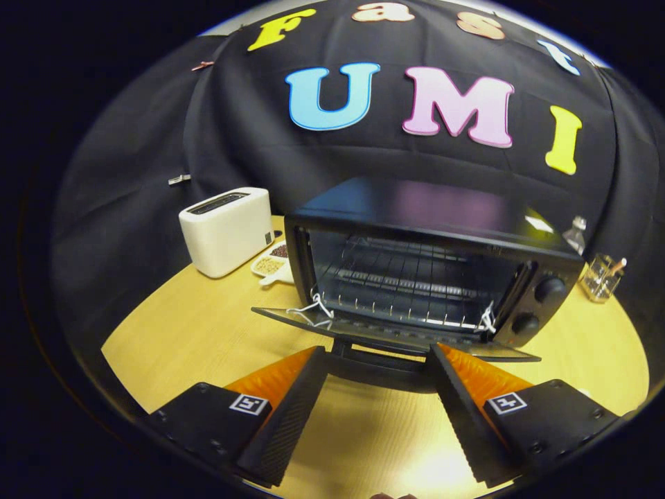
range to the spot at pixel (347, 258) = 38 cm
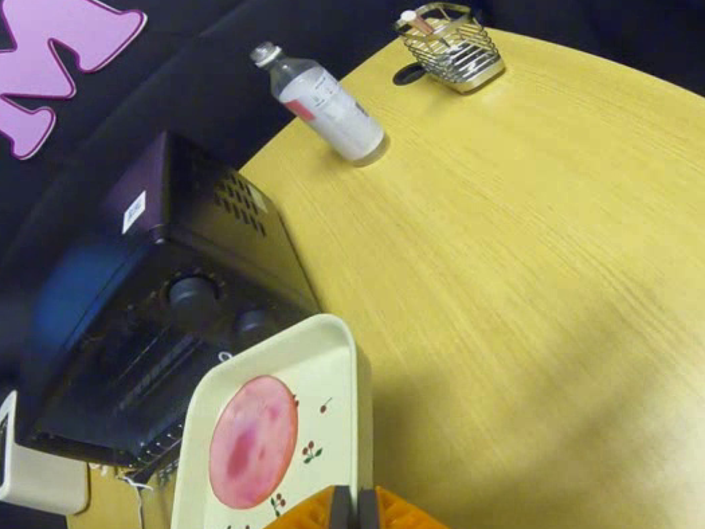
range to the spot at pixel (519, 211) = 35 cm
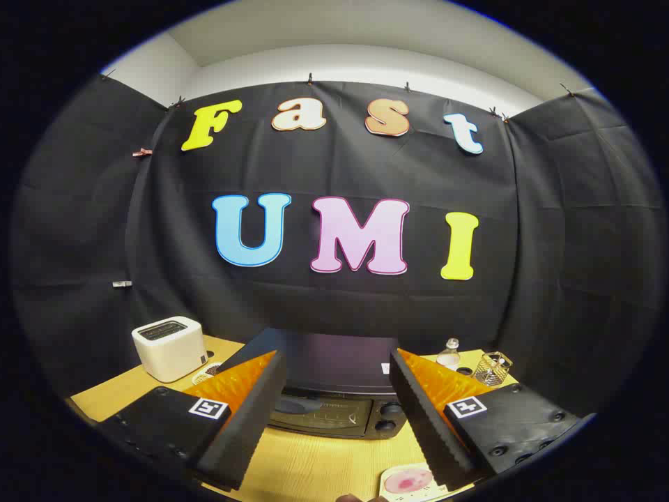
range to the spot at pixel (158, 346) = 38 cm
